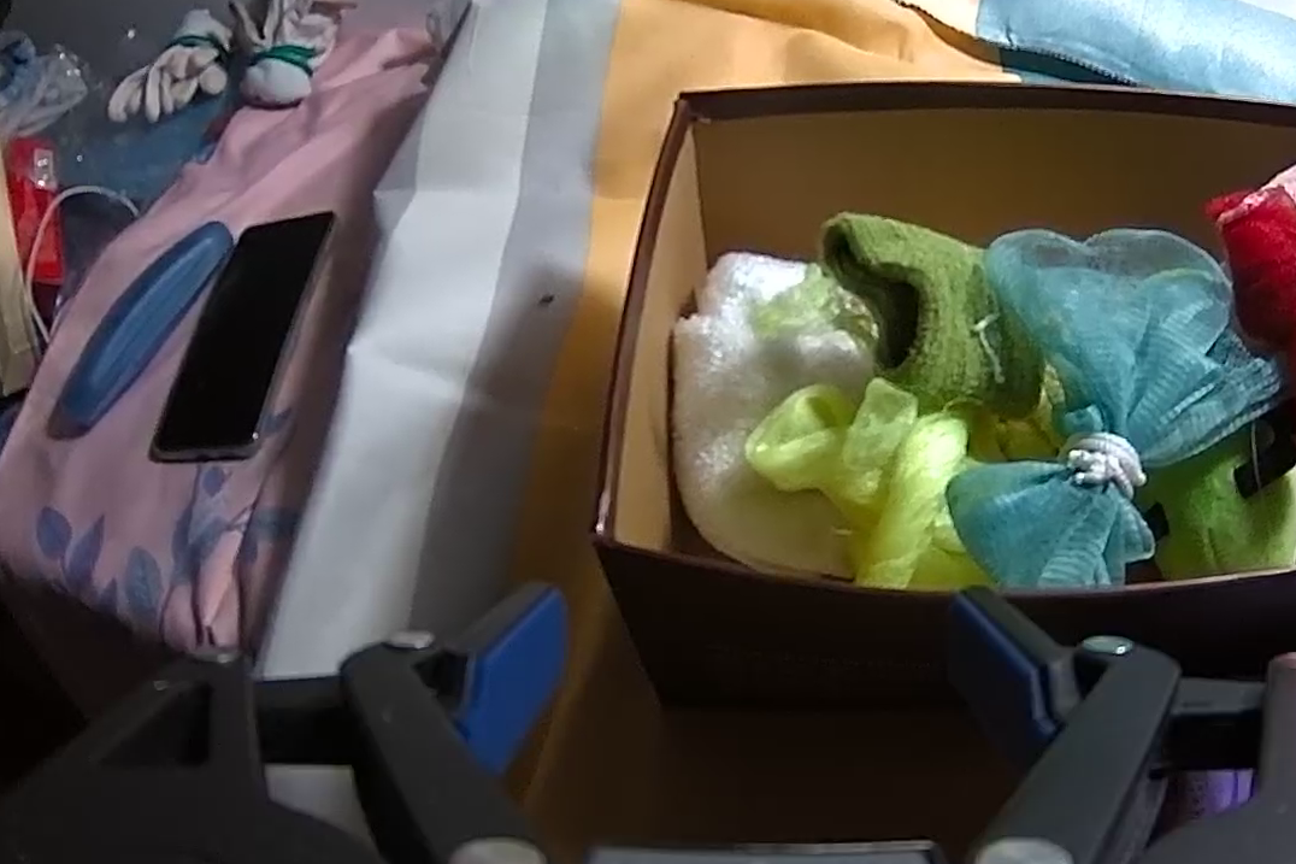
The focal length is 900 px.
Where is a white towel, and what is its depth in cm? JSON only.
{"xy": [726, 372], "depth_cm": 30.1}
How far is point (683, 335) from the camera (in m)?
0.32
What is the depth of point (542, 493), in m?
0.37
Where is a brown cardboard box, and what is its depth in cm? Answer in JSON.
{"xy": [975, 160], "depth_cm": 35.7}
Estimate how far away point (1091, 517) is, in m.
0.24
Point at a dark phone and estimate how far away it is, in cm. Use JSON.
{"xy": [211, 416], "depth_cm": 40.3}
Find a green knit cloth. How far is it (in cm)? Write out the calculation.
Location: (948, 346)
Edge pixels: (877, 216), (982, 405)
Apparent size = √((982 − 877)² + (405 − 216)²) = 216 px
True size ≈ 6.9 cm
Depth = focal length × true size ÷ apparent size = 900 × 6.9 ÷ 216 = 28.8 cm
